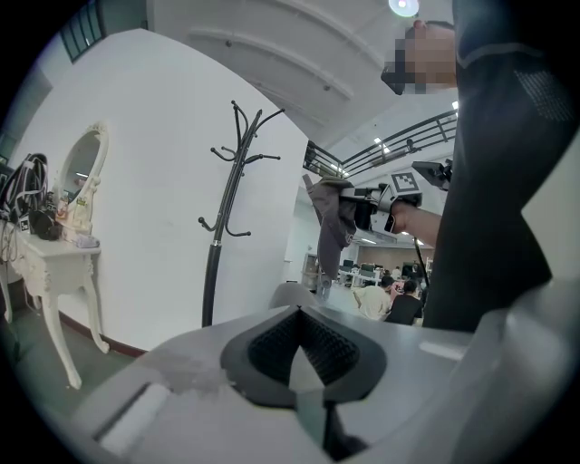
Who is nearer to the camera, the point at (372,242) or the coat stand at (230,196)? Return JSON.
Answer:
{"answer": "coat stand at (230,196)"}
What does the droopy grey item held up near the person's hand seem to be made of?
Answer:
It seems to be made of soft fabric.
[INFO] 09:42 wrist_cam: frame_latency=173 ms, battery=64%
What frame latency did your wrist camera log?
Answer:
173 ms
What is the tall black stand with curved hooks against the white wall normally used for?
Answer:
Hanging coats and hats
the depth at the spot at (333,221) (mm)? Return JSON.
Answer:
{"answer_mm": 337}
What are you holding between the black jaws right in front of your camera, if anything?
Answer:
Nothing
